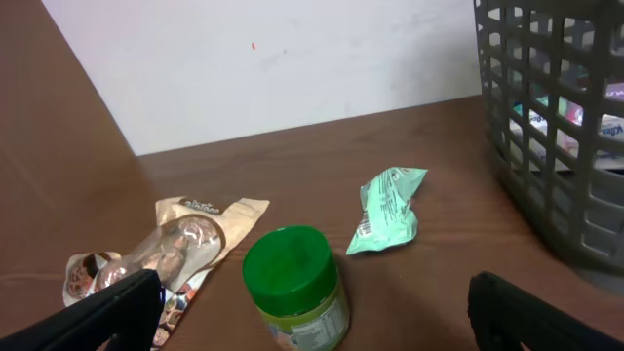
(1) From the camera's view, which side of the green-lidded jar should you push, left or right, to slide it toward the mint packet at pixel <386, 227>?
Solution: left
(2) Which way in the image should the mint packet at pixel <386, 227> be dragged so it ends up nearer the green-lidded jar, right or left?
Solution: left
